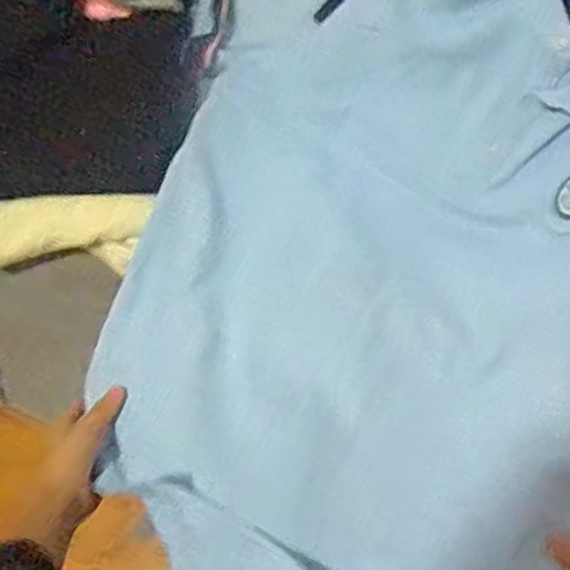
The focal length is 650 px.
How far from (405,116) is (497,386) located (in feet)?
0.779

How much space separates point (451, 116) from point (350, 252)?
144 millimetres

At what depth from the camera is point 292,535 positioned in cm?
43.8

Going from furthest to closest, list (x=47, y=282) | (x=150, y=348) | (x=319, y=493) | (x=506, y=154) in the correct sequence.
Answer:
(x=47, y=282)
(x=150, y=348)
(x=506, y=154)
(x=319, y=493)

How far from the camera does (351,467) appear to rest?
465 mm

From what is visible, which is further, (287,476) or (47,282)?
(47,282)

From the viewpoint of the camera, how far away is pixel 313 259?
0.539 meters

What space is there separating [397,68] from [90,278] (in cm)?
47.2

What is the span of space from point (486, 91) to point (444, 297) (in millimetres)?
183

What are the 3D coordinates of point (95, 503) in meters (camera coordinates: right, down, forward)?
(-0.145, 0.171, 0.544)

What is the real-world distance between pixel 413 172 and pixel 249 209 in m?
0.144

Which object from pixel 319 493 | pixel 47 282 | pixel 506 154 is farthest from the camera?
pixel 47 282

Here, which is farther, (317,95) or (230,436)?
(317,95)

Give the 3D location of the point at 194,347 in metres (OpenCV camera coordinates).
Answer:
(-0.069, 0.050, 0.538)

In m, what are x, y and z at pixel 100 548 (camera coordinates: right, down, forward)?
(-0.255, 0.376, 0.993)

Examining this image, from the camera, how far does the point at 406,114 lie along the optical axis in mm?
537

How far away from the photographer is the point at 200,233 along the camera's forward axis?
569mm

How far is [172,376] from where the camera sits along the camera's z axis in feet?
1.783

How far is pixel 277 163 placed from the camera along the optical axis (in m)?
0.566

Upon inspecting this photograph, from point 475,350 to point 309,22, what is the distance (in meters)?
0.314

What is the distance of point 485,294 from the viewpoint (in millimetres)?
484

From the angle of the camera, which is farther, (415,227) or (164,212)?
(164,212)

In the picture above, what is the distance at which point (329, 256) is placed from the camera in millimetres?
535
